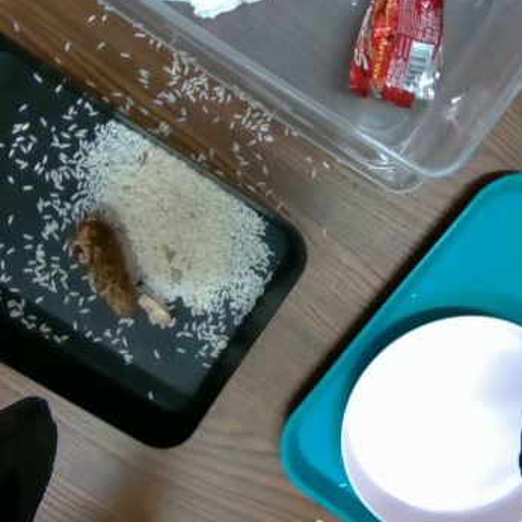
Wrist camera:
Where does the red wrapper near (402,29) sit relative to the end effector, in its frame, along all three axes? Answer in a sentence.
To land the fingertips on the red wrapper near (402,29), translate the gripper 7.1 cm right, 6.3 cm up and 28.0 cm forward.
how much further does the gripper need to advance to be level with the white plate near (448,391)
Answer in a sentence.
The white plate near (448,391) lies ahead of the gripper tips, along the gripper axis, by 22.9 cm.
How far across, left or right, is the white plate near (448,391) from the jaws? Answer in a sentence.
The side-to-side move that centers the gripper on the white plate near (448,391) is 12.3 cm right.
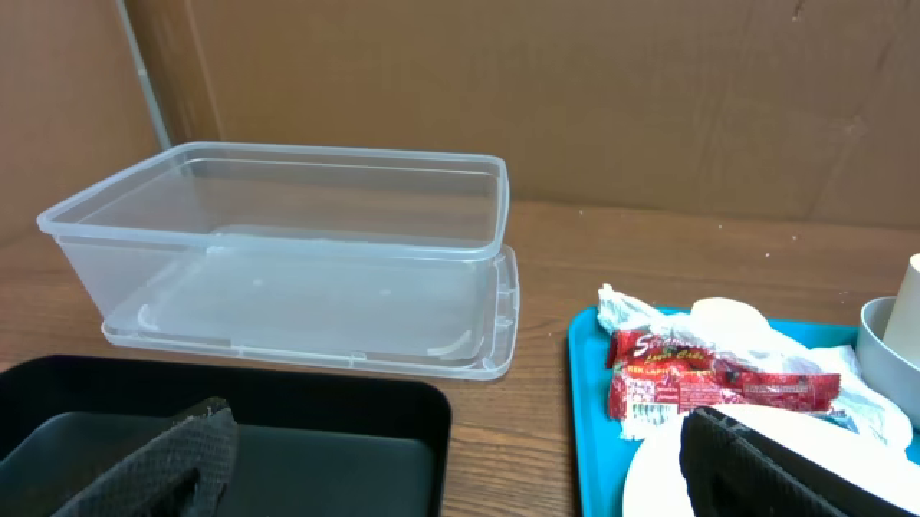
Where does the black tray near (342,435) sit relative to the end effector, in its frame, along all three axes? Answer in a sentence.
To land the fingertips on the black tray near (342,435), translate the gripper 7.2 cm left, 15.1 cm down and 13.9 cm forward.
how much further does the gripper need to advance to be level with the teal tray near (605,451)
Answer in a sentence.
The teal tray near (605,451) lies ahead of the gripper tips, along the gripper axis, by 13.1 cm.
How far across, left or right, is the teal tray near (605,451) from the jaws? Answer in a sentence.
The side-to-side move that centers the gripper on the teal tray near (605,451) is 8.8 cm right.
